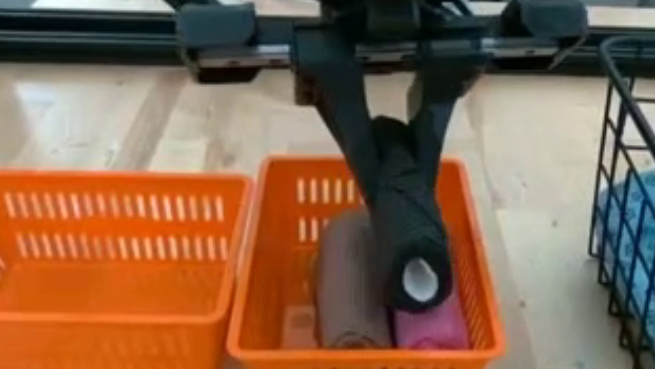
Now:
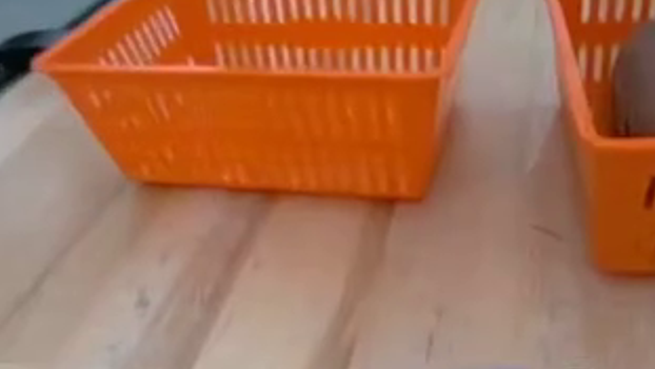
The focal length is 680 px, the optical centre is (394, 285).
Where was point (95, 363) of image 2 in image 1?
out of view
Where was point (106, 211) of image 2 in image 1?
out of view
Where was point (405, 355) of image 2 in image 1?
out of view
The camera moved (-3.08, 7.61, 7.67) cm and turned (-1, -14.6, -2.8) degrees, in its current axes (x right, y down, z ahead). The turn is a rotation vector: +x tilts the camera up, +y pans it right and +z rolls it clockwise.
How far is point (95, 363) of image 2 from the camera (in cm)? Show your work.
Match in image 1: out of view, so can't triangulate
Estimated depth ~ 21.2 cm
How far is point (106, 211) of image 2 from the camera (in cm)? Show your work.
Match in image 1: out of view, so can't triangulate
Estimated depth ~ 27.5 cm
